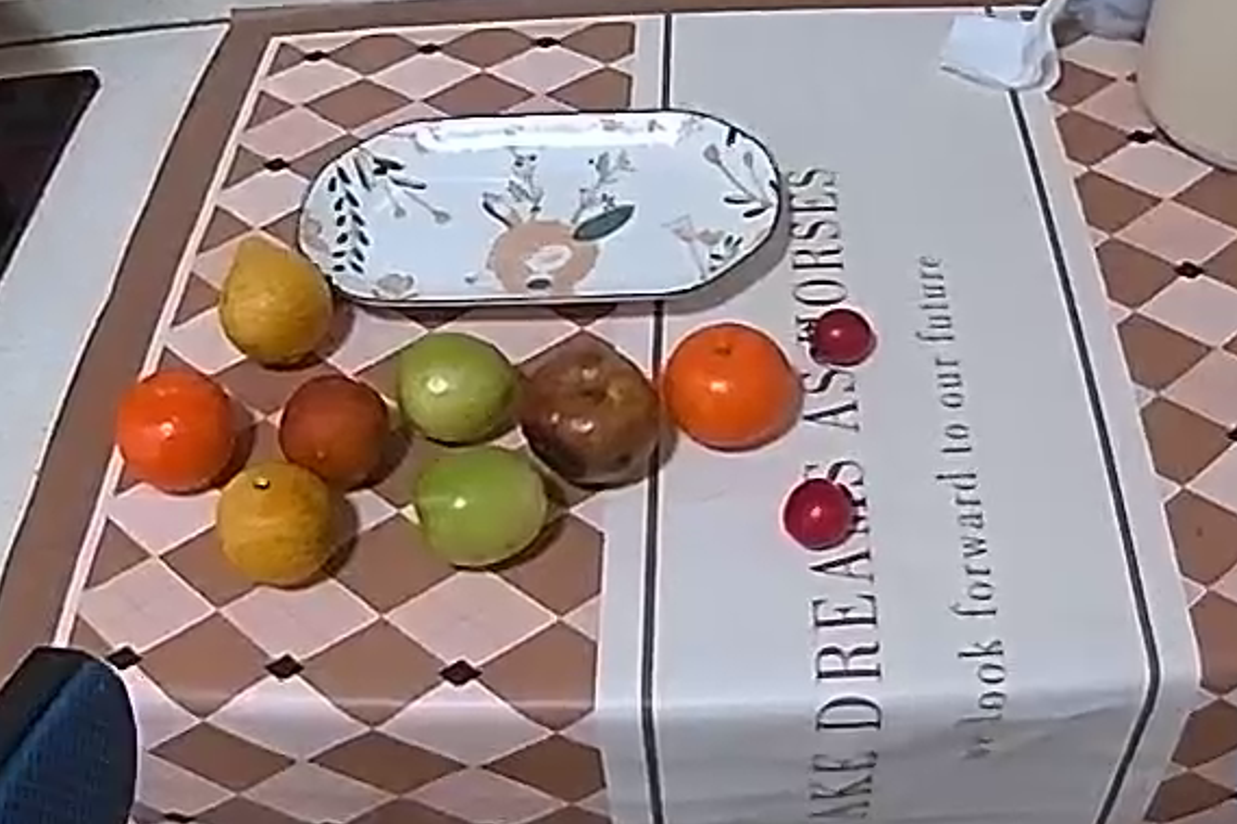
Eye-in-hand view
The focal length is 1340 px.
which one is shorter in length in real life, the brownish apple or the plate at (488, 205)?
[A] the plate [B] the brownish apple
B
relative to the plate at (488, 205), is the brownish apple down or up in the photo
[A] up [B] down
B
